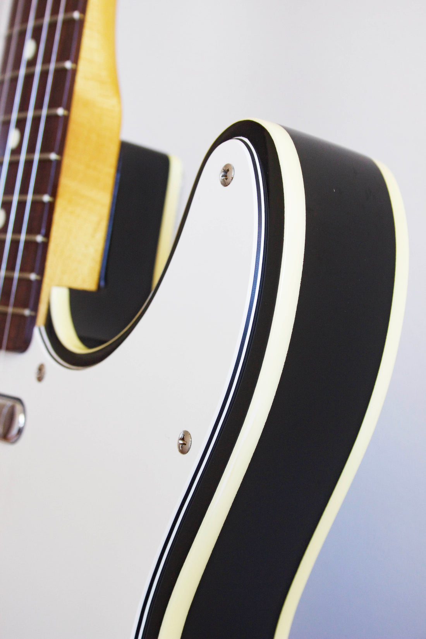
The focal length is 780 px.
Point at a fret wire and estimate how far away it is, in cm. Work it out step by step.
Location: (51, 19)
Opposite edges: (6, 32), (83, 13)
Apparent size = √((83 - 6)² + (32 - 13)²) = 79 px
Actual size ≈ 3.6 cm
Depth = focal length × actual size / apparent size = 780 × 3.6 / 79 = 35.5 cm
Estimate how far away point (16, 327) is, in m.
0.37
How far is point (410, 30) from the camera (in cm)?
42.9
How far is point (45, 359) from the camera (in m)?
0.36
